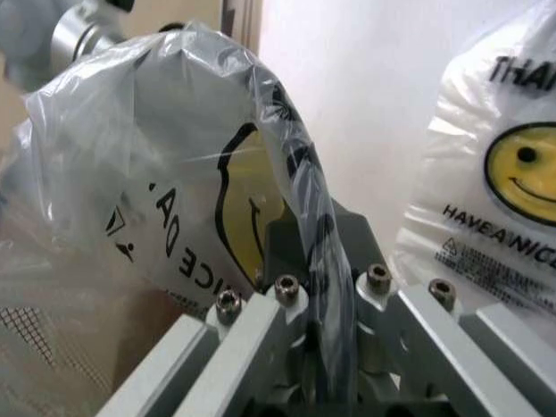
- How far does the camera sit from the spot at x=278, y=94?
(A) 18.5 centimetres
(B) 10.7 centimetres
(C) 3.5 centimetres
(D) 6.1 centimetres
- B
- How far does the camera sit from the spot at x=416, y=27?
(A) 47.9 centimetres
(B) 86.6 centimetres
- A
- How far does the camera sit from the spot at x=25, y=264?
(A) 8.0 centimetres
(B) 15.3 centimetres
(C) 29.1 centimetres
(D) 55.5 centimetres
- B
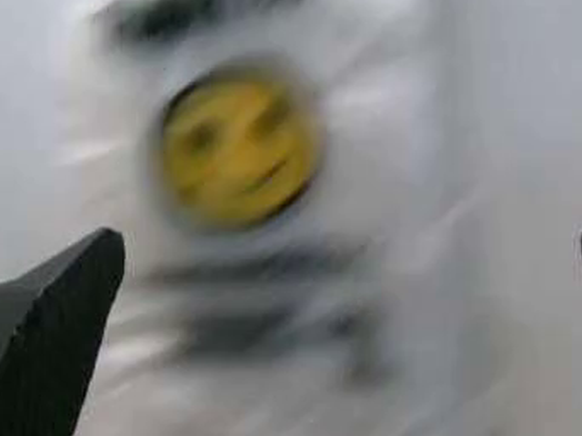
- How far does the camera sit from the spot at x=244, y=348?
(A) 58.7 centimetres
(B) 41.1 centimetres
(C) 28.7 centimetres
(D) 83.8 centimetres
- B
- How far does the camera sit from the spot at x=34, y=94?
(A) 62.1 centimetres
(B) 42.8 centimetres
- B
- How far does the camera sit from the spot at x=516, y=349?
(A) 83.1 centimetres
(B) 38.8 centimetres
(C) 178.0 centimetres
- B
